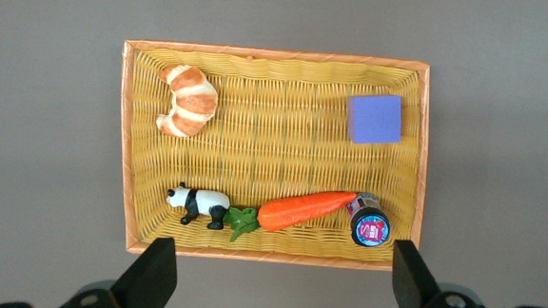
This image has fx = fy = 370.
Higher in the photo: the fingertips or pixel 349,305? The fingertips are higher in the photo.
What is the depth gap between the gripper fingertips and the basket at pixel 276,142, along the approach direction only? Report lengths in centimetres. 37.7 centimeters along the approach axis.
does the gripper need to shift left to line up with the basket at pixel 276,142 Yes.
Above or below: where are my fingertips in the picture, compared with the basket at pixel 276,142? In the picture, the fingertips are below the basket at pixel 276,142.
